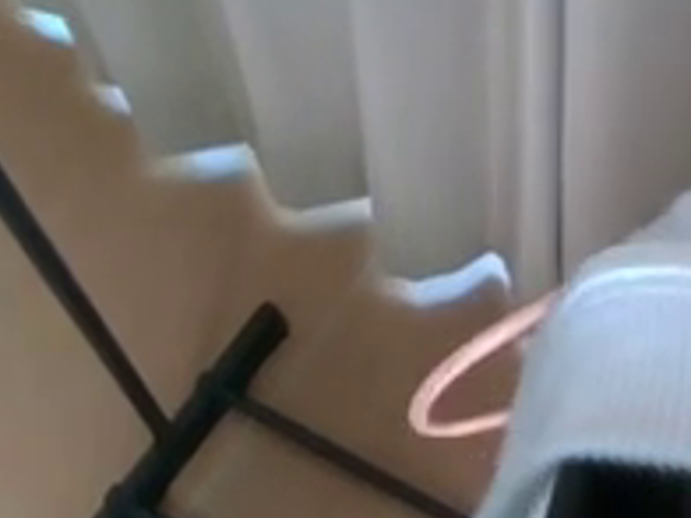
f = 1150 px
* **closer to camera (the point at (x=336, y=72) vs the point at (x=37, y=343)):** point at (x=336, y=72)
* **closer to camera (the point at (x=368, y=22) vs the point at (x=488, y=237)):** point at (x=368, y=22)
* **the point at (x=241, y=385) observed depth (metres):** 1.44
* **camera-to-point at (x=438, y=470) distance (metres):** 1.36
* **straight-line distance the point at (x=488, y=237) to the point at (x=438, y=470) (metres):** 0.29
